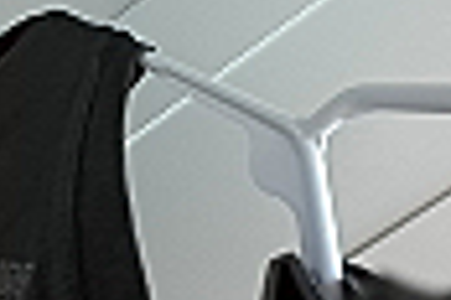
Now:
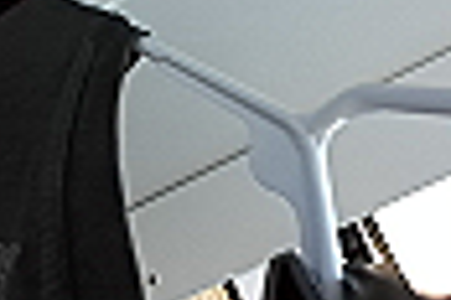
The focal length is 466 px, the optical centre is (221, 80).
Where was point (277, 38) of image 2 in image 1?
[195, 240]
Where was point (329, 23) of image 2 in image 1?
[245, 220]
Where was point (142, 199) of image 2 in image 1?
out of view
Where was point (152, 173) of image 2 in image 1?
out of view
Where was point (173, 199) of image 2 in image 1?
out of view
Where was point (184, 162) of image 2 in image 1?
out of view
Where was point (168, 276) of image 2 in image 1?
out of view
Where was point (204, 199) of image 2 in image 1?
out of view
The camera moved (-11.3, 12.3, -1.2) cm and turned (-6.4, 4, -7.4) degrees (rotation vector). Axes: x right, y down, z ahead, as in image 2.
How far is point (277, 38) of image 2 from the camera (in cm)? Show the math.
Same point in image 1: (195, 240)
Lens distortion: small
Corrected for the turn = (195, 240) rotated by (6.4, -4, 7.4) degrees = (147, 178)
Disparity in y = 178 - 38 = 140 px
Pixels from centre = 178 - 80 = 98 px
Depth = (focal length * move down - pixels from centre * move ahead) / disparity = (466 * 12.3 - 98 * (-1.2)) / 140 = (5731.8 - (-117.6)) / 140 = 5849.4 / 140 = 41.8 cm
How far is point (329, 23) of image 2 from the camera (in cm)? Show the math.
Same point in image 1: (245, 220)
Lens distortion: small
Corrected for the turn = (245, 220) rotated by (6.4, -4, 7.4) degrees = (198, 165)
Disparity in y = 165 - 23 = 142 px
Pixels from centre = 165 - 80 = 85 px
Depth = (focal length * move down - pixels from centre * move ahead) / disparity = (466 * 12.3 - 85 * (-1.2)) / 142 = (5731.8 - (-102)) / 142 = 5833.8 / 142 = 41.1 cm
